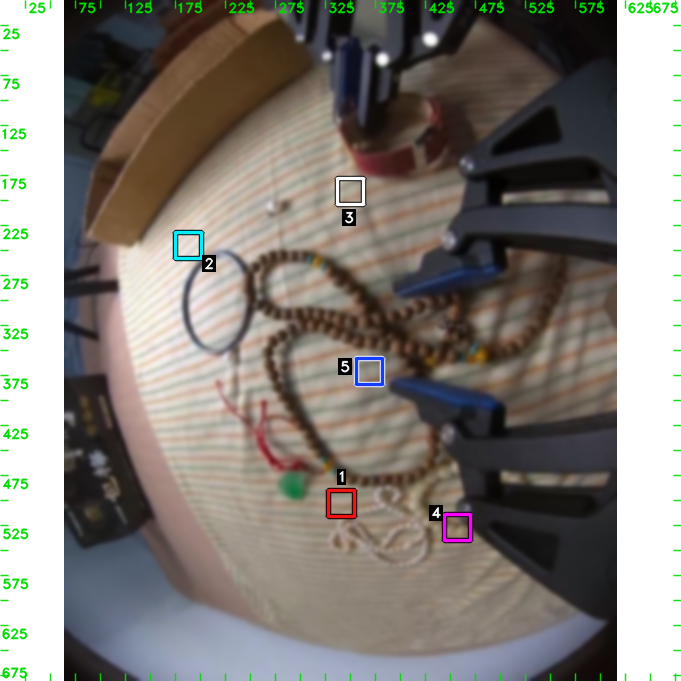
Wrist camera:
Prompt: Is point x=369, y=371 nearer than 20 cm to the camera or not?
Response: yes

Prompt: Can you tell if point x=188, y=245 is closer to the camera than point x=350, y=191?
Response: no

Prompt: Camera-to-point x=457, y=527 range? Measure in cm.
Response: Around 11.0 cm.

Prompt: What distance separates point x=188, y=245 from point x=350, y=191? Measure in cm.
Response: About 13.1 cm, straight-line.

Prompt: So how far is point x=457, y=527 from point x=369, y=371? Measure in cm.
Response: 11.0 cm

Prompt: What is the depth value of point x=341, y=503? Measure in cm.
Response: I'd say 13.6 cm.

